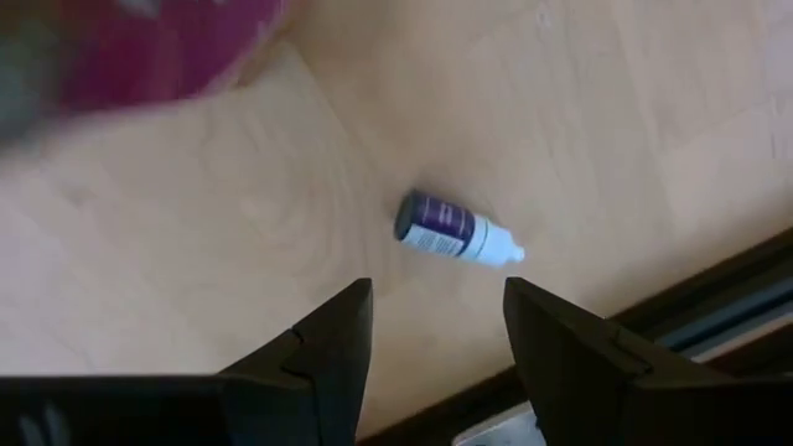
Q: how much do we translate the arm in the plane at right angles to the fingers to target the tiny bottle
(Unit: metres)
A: right 0.004 / up 0.005
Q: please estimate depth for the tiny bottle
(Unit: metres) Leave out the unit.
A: 0.141
